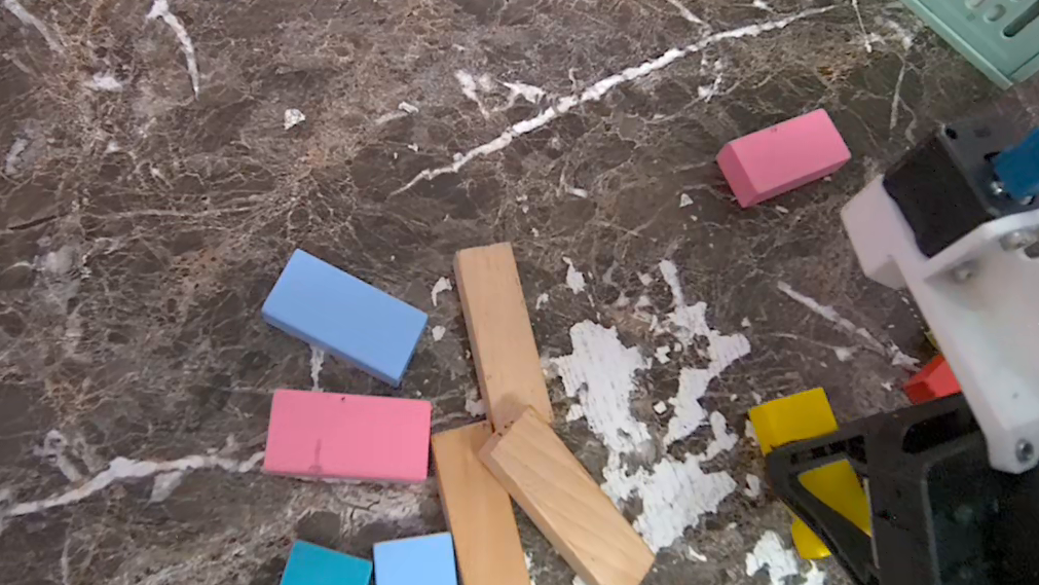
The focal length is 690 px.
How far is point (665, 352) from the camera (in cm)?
30.8
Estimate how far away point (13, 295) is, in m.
0.272
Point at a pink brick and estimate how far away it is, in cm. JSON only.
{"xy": [332, 433], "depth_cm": 26.2}
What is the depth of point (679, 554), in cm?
28.1
